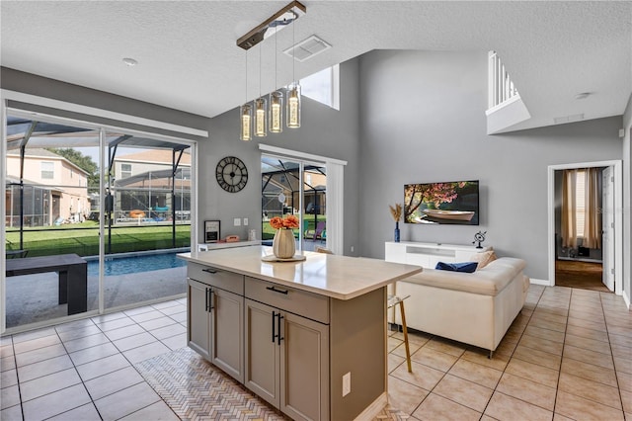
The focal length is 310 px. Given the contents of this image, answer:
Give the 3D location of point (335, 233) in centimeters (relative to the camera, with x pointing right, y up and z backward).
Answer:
(43, -52, -685)

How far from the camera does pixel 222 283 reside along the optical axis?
2.29m

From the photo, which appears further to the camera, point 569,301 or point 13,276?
point 569,301

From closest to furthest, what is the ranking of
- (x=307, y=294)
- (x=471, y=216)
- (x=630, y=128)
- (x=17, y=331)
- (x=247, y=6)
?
(x=307, y=294)
(x=247, y=6)
(x=17, y=331)
(x=630, y=128)
(x=471, y=216)

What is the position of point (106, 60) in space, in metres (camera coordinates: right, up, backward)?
(-1.95, 1.39, -2.85)

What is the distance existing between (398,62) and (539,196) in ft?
13.1

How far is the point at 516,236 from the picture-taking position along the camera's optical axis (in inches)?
211

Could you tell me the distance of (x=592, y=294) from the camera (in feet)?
15.0

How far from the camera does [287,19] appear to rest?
86.0 inches

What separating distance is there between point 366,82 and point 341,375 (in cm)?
707

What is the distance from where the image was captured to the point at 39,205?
336cm

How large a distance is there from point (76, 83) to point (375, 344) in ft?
13.3

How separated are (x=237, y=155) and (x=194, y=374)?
11.0ft

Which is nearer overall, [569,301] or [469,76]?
[569,301]

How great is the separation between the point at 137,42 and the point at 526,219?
5.97 meters

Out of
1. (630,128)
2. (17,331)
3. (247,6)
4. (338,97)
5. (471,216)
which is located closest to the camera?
(247,6)

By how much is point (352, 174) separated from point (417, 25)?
502cm

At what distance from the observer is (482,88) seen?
5.68 metres

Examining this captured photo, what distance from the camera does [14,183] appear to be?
3.18 meters

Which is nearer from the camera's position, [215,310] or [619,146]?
[215,310]

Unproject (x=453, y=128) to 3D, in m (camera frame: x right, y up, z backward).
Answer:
(2.71, 1.61, -6.05)

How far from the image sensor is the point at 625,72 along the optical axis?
294 centimetres

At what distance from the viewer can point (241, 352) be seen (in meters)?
2.12
